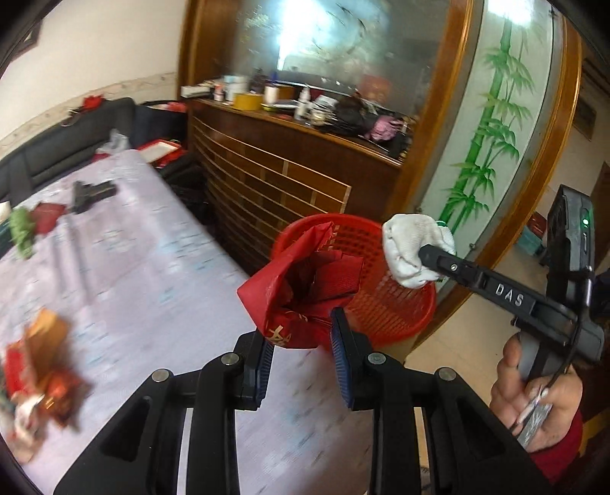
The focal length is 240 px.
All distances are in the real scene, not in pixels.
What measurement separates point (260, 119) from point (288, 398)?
705mm

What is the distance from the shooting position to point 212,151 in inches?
34.88

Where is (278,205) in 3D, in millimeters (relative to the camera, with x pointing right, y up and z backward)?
(-82, 157, -758)

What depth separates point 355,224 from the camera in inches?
13.72

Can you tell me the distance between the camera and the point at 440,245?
15.6 cm

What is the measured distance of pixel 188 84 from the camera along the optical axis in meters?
0.926

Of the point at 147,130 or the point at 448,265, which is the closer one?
the point at 448,265

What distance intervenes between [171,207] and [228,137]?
543 mm

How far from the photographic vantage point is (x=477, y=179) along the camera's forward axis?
0.454 m

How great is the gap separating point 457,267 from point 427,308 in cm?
11.6

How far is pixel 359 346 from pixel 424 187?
0.573m

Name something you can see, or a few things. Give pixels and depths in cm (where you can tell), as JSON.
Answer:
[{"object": "wooden cabinet", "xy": [275, 171], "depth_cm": 69.1}, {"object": "red mesh waste basket", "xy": [397, 301]}, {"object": "crumpled red paper bag", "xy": [294, 289], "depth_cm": 10.4}, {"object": "pale lilac cloth", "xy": [134, 266], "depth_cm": 25.5}]

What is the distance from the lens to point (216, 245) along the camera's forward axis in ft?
1.042

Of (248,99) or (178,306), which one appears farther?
(248,99)

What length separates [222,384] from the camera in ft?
0.215

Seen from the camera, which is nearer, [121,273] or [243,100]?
[121,273]

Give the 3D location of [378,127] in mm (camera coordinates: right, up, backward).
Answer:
(182, 305, -491)

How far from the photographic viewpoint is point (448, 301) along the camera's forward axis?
0.508m
